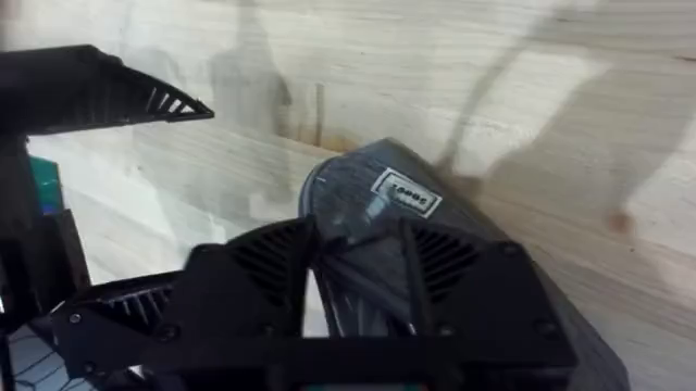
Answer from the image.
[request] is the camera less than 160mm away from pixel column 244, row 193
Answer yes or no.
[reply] no
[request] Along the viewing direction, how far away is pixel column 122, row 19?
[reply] ~37cm
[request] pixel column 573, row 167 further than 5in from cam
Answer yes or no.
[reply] yes
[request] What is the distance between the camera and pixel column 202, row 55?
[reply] ~33cm
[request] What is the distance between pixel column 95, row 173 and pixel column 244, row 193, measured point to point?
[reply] ~23cm
